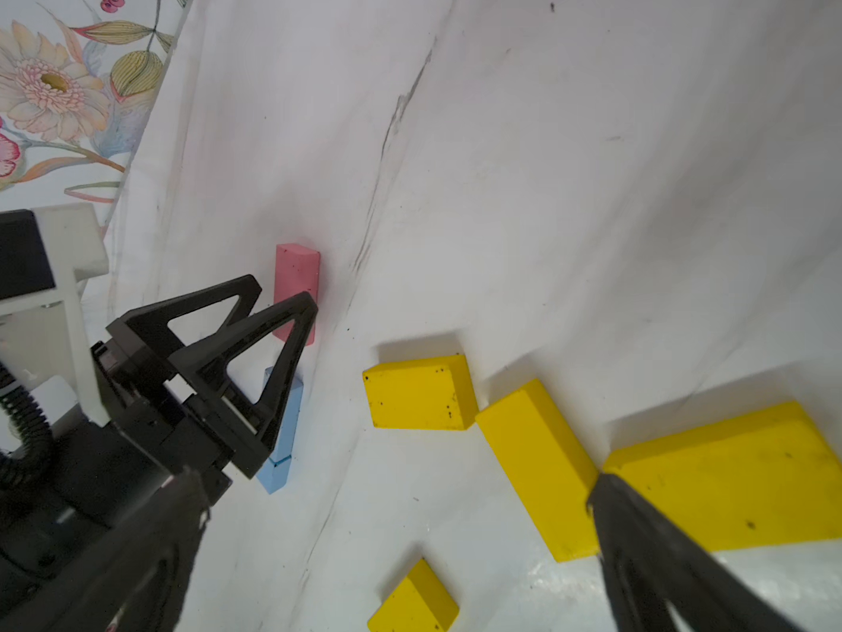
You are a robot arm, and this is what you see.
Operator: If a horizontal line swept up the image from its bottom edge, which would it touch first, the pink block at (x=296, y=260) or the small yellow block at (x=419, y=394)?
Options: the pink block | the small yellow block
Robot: the small yellow block
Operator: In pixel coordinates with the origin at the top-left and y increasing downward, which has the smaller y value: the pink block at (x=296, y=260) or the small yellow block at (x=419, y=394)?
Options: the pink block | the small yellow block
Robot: the pink block
